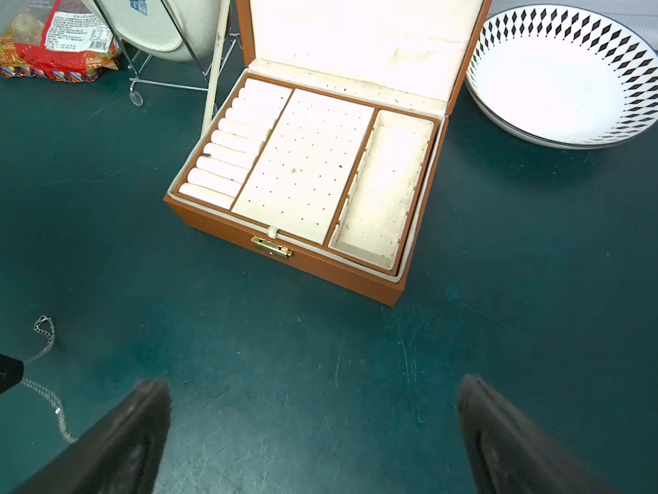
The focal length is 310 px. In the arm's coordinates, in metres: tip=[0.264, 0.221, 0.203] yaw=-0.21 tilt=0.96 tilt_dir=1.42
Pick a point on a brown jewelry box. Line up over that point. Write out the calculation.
Brown jewelry box: at (311, 263)
Going straight down, the gripper lands at: (326, 402)
Gap right in the image ≈ -0.010 m
Gap up in the image ≈ 0.105 m
Image right, in the arm's axes = (cos(yaw), sin(yaw)) = (cos(-0.21), sin(-0.21)) = (0.978, -0.208)
Image up, in the arm's axes = (-sin(yaw), cos(yaw)) = (0.208, 0.978)
Move = gap right × image right + gap up × image up = -0.010 × (0.978, -0.208) + 0.105 × (0.208, 0.978) = (0.012, 0.105) m
Goal = tip + move = (0.264, 0.221) + (0.012, 0.105) = (0.276, 0.326) m
Length of the move = √(0.012² + 0.105²) = 0.106 m
Lined up before the move (within 0.02 m)? 0.106 ≥ 0.02, so no
